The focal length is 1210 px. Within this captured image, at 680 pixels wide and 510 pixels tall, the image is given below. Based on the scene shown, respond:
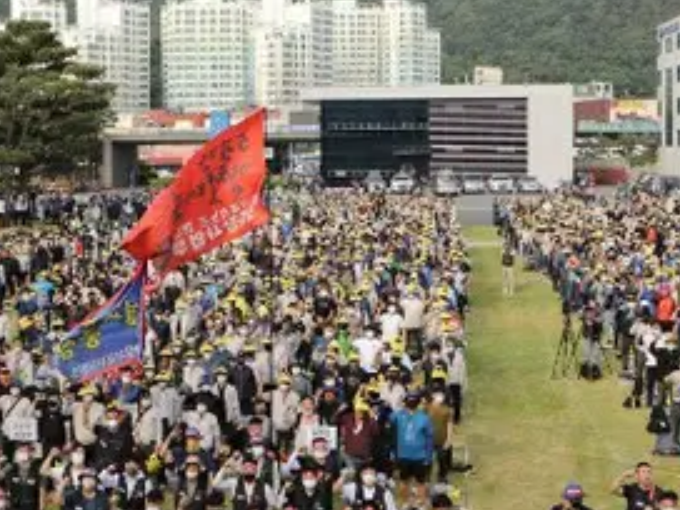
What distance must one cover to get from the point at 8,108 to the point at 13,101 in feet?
1.57

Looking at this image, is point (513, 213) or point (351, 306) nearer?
point (351, 306)

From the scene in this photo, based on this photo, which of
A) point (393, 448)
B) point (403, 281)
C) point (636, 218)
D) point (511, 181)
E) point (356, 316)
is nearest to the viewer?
point (393, 448)

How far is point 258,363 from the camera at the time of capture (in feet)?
56.4

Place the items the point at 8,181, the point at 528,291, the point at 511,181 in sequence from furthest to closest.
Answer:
the point at 511,181 > the point at 8,181 > the point at 528,291

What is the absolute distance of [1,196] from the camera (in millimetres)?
53598

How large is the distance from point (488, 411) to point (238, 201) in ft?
21.7

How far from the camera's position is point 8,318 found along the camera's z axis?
2288 cm

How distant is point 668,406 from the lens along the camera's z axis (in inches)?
663

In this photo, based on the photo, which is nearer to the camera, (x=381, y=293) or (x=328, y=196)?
(x=381, y=293)

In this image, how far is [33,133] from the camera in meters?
51.8

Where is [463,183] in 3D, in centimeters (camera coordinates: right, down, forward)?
(779, -455, 7717)

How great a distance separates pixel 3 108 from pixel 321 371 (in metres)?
38.3

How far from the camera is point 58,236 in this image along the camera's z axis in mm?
36691

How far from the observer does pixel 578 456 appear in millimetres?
16339

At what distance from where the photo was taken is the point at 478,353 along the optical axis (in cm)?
2393

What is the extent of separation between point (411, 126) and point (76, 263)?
5078 cm

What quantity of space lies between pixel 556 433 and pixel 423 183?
5964 centimetres

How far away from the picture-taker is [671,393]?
1658 centimetres

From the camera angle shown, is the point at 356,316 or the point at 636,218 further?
the point at 636,218

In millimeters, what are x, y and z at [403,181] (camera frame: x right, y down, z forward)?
(3912, -4593, 75218)

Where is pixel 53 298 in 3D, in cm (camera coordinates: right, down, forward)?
(-591, 90, 2484)

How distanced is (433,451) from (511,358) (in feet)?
29.8
